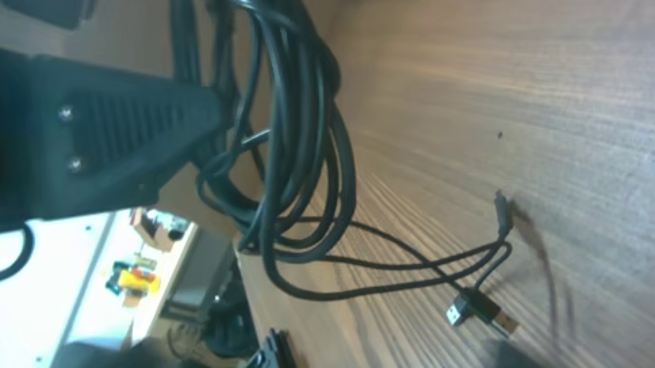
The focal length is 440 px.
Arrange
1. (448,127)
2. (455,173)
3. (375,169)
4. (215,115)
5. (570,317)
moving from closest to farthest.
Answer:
(215,115) < (570,317) < (455,173) < (448,127) < (375,169)

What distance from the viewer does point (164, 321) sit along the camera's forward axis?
2.173 meters

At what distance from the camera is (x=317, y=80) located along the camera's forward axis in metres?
0.136

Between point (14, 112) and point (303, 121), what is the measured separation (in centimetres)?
11.9

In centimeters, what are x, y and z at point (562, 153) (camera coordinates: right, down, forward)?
(15.7, -2.0, 29.2)

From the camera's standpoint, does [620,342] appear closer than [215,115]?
No

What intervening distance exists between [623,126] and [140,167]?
267mm

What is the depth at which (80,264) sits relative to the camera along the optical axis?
2.282 m

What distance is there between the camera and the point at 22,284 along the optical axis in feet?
7.275

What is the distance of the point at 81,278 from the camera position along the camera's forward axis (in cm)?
229.7

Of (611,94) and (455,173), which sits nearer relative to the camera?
(611,94)

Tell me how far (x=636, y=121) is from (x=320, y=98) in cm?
21.8

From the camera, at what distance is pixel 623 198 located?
245 mm

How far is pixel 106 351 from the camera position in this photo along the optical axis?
2.290 meters

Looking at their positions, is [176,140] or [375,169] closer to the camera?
[176,140]

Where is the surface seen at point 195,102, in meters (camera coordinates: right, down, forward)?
(-0.051, -0.031, 0.170)

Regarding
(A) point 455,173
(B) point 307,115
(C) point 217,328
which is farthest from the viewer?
(C) point 217,328

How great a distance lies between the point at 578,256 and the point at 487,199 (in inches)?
3.50

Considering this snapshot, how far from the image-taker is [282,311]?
1.913ft

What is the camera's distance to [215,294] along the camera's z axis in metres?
2.335

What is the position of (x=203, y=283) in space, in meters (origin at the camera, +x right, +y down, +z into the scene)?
(-0.654, 0.527, 2.303)

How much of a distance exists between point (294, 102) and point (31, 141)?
11.2cm

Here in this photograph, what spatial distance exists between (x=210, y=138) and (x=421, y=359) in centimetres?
25.0
